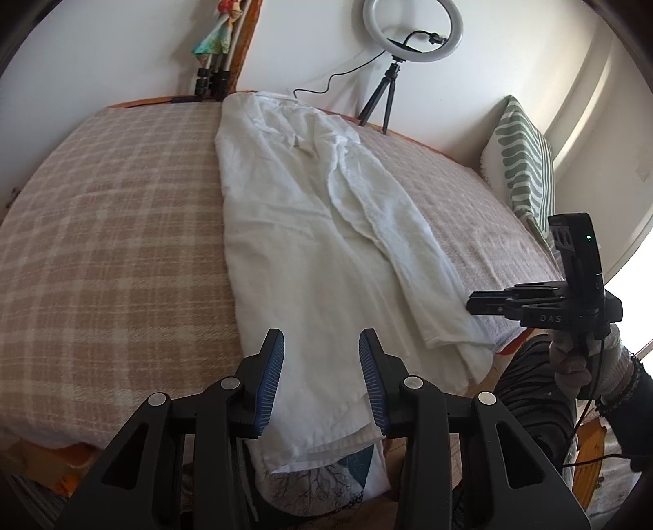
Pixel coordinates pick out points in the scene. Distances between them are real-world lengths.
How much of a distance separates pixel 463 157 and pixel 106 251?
108.6 centimetres

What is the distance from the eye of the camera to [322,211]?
0.733 feet

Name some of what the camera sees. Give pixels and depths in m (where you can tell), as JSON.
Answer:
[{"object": "long white cotton garment", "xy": [309, 253], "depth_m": 0.186}, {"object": "plaid-covered bed", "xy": [106, 228]}]

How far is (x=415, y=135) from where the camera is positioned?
2.263 feet

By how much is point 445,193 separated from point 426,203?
11.3cm

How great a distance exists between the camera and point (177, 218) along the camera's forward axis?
0.602 ft

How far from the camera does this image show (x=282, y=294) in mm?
156

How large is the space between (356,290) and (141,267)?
16.0 centimetres

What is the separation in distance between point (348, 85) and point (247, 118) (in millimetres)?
376

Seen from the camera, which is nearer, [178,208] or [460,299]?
[178,208]

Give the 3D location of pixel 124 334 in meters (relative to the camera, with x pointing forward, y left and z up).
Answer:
(0.115, 0.121, -0.040)

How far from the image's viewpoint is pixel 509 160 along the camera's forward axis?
0.651 meters

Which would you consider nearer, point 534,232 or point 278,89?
point 278,89

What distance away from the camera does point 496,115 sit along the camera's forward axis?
2.127 ft

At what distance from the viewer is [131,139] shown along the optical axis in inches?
9.46

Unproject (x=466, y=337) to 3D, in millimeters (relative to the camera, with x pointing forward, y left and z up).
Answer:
(190, -130, -61)

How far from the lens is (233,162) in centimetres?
23.6

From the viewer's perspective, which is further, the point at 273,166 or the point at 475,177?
the point at 475,177
